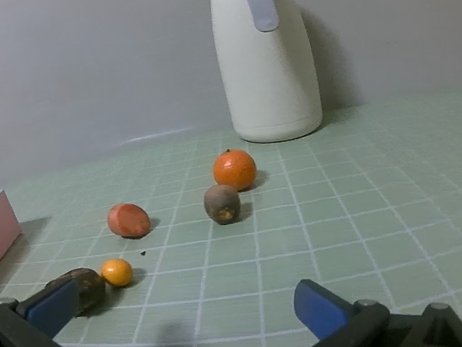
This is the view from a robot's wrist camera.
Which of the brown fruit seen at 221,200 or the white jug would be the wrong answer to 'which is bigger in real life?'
the brown fruit
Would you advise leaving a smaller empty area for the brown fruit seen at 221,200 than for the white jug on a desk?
yes
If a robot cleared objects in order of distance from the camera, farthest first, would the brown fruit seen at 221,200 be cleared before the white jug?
no
